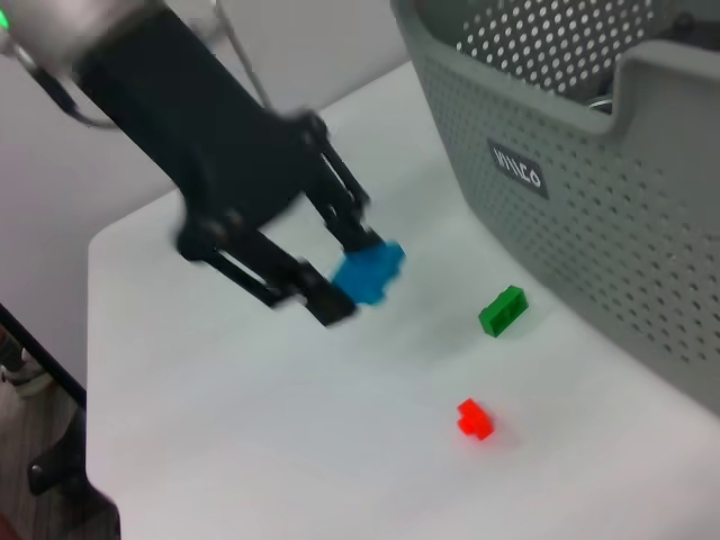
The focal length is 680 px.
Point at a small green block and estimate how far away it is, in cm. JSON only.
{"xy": [501, 314], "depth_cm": 41.6}
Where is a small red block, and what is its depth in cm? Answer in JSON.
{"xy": [476, 422], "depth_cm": 36.1}
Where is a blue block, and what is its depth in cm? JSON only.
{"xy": [366, 272], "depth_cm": 37.0}
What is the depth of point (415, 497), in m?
0.36
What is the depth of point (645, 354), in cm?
34.4
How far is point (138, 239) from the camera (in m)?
0.72
